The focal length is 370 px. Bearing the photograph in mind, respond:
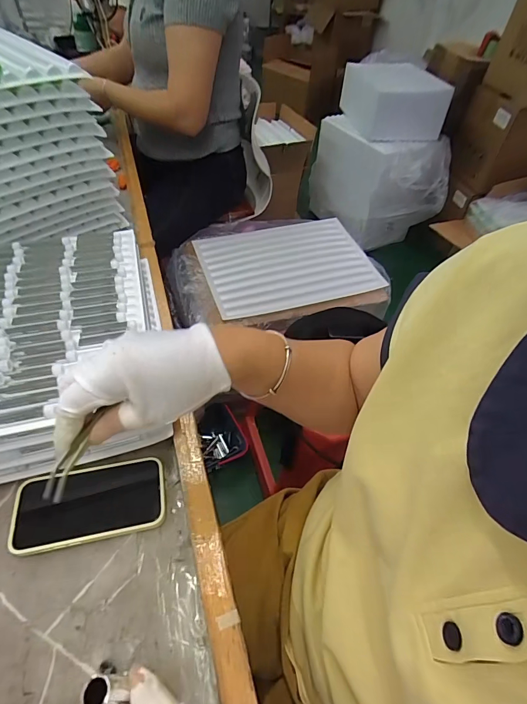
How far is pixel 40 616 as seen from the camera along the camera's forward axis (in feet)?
1.121

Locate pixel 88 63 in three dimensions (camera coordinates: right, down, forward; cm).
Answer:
(-52.8, -86.8, 112.1)

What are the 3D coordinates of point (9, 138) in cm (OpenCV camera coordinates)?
(-35.3, -29.6, 51.7)

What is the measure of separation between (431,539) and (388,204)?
68.74 inches

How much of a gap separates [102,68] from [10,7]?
0.400 metres

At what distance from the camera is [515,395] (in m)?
0.183

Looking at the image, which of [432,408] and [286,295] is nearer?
[432,408]

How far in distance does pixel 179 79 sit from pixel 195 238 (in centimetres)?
37.0

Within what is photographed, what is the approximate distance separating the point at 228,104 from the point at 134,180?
391mm

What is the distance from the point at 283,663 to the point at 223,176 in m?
1.112

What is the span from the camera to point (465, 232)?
5.149ft

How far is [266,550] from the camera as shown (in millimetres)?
437

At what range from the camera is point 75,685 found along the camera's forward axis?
31.2cm

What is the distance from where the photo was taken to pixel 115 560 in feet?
1.224

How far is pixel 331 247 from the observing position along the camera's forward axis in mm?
1074

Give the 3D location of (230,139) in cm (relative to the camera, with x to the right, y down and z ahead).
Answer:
(-9.1, -57.9, 101.5)

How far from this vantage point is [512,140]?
148.0 centimetres

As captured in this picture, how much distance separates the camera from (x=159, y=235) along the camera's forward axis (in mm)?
1185

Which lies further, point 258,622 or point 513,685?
point 258,622

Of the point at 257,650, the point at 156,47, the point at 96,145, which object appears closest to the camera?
the point at 257,650

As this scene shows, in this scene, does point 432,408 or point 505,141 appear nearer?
point 432,408

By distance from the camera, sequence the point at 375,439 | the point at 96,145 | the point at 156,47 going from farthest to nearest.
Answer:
the point at 156,47 > the point at 96,145 > the point at 375,439

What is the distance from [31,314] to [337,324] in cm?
55.6
